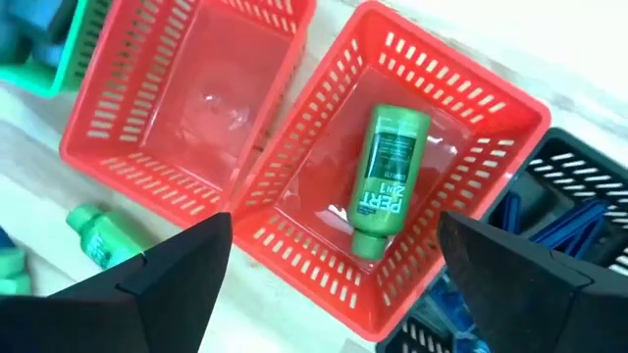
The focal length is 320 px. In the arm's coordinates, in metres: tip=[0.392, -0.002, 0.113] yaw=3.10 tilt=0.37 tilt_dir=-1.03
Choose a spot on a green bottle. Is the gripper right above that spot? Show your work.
Green bottle: at (386, 181)
Going straight down, the gripper lands at: (360, 197)
Error right in the image ~ 0.016 m
Error up in the image ~ 0.011 m
Image right, in the arm's axes = (cos(yaw), sin(yaw)) = (cos(3.10), sin(3.10)) = (-0.999, 0.042)
Image up, in the arm's axes = (-sin(yaw), cos(yaw)) = (-0.042, -0.999)
Move = error right * image right + error up * image up = 0.016 * (-0.999, 0.042) + 0.011 * (-0.042, -0.999) = (-0.016, -0.010) m
Target = tip + move = (0.392, -0.002) + (-0.016, -0.010) = (0.376, -0.012) m
Distance to move = sqrt((-0.016)**2 + (-0.010)**2) = 0.019 m
Lined up (within 0.02 m)? 0.019 < 0.02, so yes
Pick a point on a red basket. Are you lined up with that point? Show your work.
Red basket: at (510, 117)
Going straight down, the gripper lands at: (360, 197)
Error right in the image ~ 0.081 m
Error up in the image ~ 0.047 m
Image right, in the arm's axes = (cos(yaw), sin(yaw)) = (cos(3.10), sin(3.10)) = (-0.999, 0.042)
Image up, in the arm's axes = (-sin(yaw), cos(yaw)) = (-0.042, -0.999)
Move = error right * image right + error up * image up = 0.081 * (-0.999, 0.042) + 0.047 * (-0.042, -0.999) = (-0.083, -0.044) m
Target = tip + move = (0.392, -0.002) + (-0.083, -0.044) = (0.309, -0.046) m
Distance to move = sqrt((-0.083)**2 + (-0.044)**2) = 0.094 m
Lined up (within 0.02 m)? 0.094 >= 0.02, so no
